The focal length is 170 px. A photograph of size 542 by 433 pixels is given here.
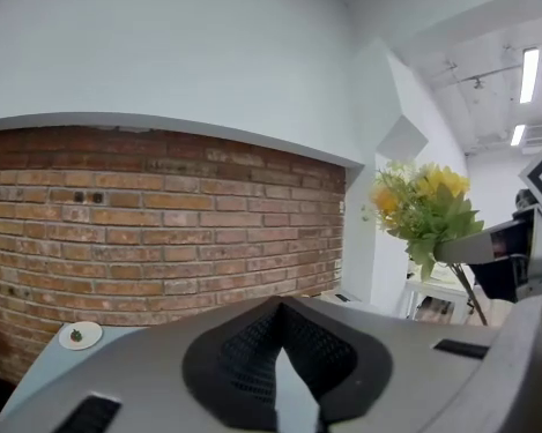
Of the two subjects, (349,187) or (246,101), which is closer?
(246,101)

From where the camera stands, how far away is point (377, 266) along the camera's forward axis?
0.727m

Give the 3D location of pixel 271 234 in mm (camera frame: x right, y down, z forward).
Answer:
(0, 74, 688)

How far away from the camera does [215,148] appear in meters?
0.575

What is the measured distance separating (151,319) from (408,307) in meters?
2.076

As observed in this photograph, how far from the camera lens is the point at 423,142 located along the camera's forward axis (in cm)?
73.4

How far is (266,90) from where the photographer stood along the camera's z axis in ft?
1.670

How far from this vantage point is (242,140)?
1.824ft

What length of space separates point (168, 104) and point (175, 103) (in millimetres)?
19

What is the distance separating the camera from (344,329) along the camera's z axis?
0.212ft

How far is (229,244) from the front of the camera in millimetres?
614

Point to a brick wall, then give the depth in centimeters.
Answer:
(124, 231), 45.5 centimeters

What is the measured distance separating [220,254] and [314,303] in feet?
1.806

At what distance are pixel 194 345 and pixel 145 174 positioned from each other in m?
0.594

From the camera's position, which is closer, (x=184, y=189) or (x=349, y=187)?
(x=184, y=189)

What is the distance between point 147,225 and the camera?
0.489 meters

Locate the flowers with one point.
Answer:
(424,207)

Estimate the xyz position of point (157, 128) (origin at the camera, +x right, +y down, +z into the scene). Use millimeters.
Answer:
(-348, -266, 442)
